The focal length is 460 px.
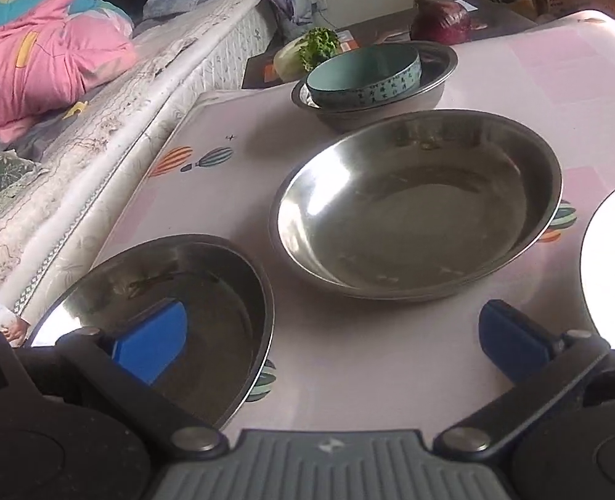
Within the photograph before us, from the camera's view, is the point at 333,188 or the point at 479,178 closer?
the point at 479,178

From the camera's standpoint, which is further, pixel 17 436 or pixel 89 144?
pixel 89 144

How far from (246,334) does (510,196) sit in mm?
194

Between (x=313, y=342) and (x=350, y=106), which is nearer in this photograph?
(x=313, y=342)

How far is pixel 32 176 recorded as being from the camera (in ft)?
1.63

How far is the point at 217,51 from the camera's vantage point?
42.32 inches

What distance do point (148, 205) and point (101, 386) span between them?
41.9 cm

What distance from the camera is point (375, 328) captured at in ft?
0.86

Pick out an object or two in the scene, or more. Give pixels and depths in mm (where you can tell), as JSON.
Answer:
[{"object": "pink quilt", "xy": [4, 91], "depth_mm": 720}, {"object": "teal bowl", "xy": [363, 76]}, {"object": "purple vegetable", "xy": [440, 21], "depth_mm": 603}]

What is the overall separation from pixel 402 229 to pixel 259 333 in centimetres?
12.5

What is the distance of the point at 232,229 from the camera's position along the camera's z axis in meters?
0.38

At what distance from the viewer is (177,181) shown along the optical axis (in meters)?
0.48

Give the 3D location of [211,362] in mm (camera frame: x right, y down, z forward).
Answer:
(-60, 70, 278)

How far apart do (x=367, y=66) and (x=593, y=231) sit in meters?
0.32

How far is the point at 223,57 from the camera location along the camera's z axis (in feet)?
3.63

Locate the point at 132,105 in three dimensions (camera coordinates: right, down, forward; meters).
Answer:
(-0.288, -0.229, 0.686)

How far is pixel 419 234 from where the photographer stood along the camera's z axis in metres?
0.30

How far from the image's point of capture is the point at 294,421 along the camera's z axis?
0.23m
